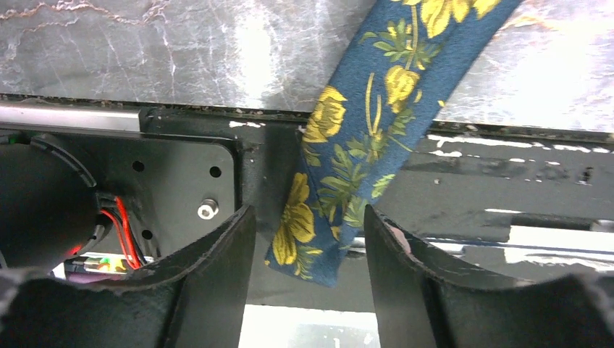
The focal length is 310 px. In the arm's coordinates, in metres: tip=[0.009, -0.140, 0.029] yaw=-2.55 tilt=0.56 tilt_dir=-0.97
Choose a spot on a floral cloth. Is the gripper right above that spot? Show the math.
Floral cloth: at (418, 43)
Spot straight below the gripper: (307, 210)
Offset right in the picture ≈ 0.049 m
Offset up in the picture ≈ 0.076 m
Picture right, in the arm's axes = (cos(yaw), sin(yaw)) = (cos(-2.55), sin(-2.55)) = (-0.830, -0.558)
Picture up, in the arm's axes = (-sin(yaw), cos(yaw)) = (0.558, -0.830)
Move = offset right × picture right + offset up × picture up = 0.049 × (-0.830, -0.558) + 0.076 × (0.558, -0.830) = (0.002, -0.090) m
New position = tip + move = (0.009, -0.140) + (0.002, -0.090) = (0.011, -0.230) m
Length of the move = √(0.002² + (-0.090)²) = 0.090 m
Lined up (within 0.02 m)? 0.090 ≥ 0.02, so no
